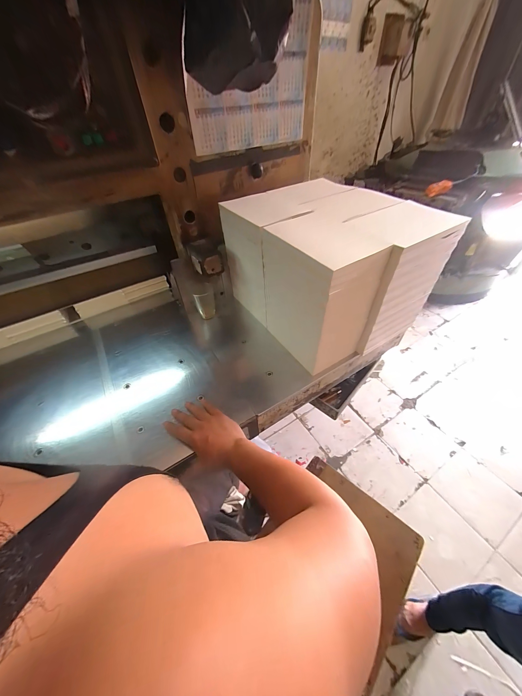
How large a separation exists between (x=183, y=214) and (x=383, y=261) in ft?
1.637

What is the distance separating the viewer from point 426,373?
1.440m

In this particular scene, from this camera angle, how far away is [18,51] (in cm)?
32.6

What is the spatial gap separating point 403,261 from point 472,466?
3.948 feet

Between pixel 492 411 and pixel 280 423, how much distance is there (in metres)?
1.093

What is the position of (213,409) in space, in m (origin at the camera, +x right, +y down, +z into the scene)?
(-0.102, 0.131, 0.517)

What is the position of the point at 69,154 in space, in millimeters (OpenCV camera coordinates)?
(-334, -339, 424)

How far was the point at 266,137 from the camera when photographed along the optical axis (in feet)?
1.965

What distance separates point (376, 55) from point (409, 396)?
1.959 m

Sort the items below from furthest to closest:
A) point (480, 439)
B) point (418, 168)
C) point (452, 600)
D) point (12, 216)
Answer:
point (418, 168) > point (480, 439) > point (452, 600) > point (12, 216)

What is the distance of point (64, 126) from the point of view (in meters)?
0.394

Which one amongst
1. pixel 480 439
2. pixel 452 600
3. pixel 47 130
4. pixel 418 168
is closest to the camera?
pixel 47 130

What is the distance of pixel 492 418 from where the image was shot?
1229 millimetres

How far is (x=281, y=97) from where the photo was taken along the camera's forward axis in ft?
1.834

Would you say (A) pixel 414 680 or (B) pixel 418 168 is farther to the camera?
(B) pixel 418 168

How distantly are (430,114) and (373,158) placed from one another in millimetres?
408

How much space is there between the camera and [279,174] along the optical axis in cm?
67.9

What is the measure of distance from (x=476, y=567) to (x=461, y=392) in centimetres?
78.0

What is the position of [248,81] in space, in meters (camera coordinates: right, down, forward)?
(-0.020, -0.427, 0.388)

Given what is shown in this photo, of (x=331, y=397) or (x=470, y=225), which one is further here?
(x=470, y=225)

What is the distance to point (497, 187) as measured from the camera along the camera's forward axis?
1.240 meters

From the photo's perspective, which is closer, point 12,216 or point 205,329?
point 12,216

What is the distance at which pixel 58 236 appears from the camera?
57.2cm
